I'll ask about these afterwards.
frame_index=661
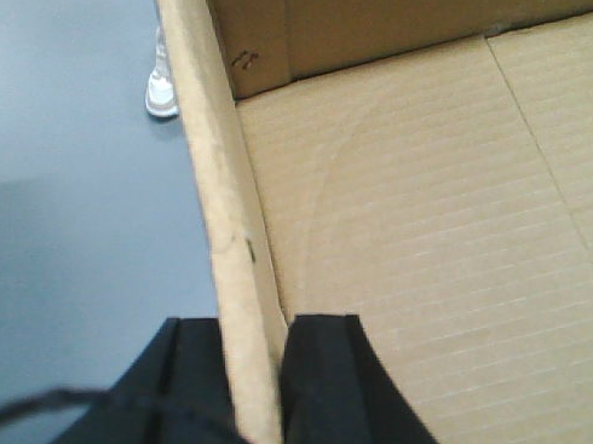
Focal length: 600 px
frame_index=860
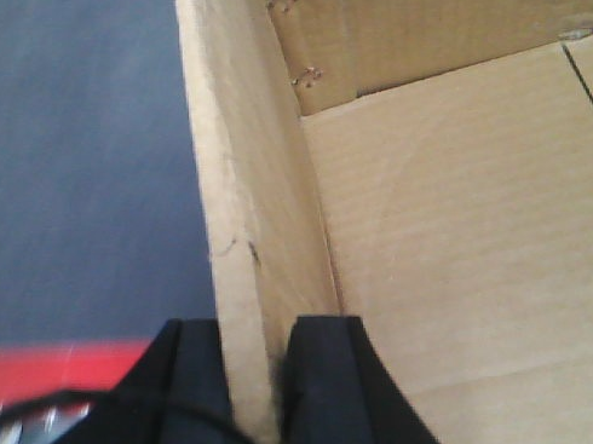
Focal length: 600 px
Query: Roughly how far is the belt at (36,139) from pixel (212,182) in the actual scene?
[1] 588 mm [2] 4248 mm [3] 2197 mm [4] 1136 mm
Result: [1]
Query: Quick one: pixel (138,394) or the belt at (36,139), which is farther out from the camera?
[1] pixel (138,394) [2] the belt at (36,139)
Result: [2]
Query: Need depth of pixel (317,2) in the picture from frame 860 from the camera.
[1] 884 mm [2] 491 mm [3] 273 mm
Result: [3]
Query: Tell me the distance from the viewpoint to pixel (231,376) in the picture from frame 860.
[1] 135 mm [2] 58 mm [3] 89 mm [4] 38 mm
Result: [3]
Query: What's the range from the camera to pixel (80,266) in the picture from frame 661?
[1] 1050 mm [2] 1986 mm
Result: [1]
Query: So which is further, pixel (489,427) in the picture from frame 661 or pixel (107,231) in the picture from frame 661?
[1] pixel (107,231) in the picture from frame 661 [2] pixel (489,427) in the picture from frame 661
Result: [1]
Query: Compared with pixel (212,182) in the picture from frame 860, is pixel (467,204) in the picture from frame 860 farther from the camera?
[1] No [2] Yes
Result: [2]
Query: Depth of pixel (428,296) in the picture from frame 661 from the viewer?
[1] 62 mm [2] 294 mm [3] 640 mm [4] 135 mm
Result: [2]
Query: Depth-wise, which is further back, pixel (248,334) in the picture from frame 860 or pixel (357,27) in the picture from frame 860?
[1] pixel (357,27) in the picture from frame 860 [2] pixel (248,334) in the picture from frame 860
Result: [1]
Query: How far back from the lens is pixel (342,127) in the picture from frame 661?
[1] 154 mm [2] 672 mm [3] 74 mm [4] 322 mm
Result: [4]
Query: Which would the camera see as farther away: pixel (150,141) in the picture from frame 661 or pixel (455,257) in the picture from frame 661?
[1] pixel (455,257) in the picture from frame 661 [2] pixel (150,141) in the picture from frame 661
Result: [2]
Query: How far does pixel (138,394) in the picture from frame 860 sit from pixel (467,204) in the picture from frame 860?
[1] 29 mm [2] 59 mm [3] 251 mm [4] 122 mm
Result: [3]
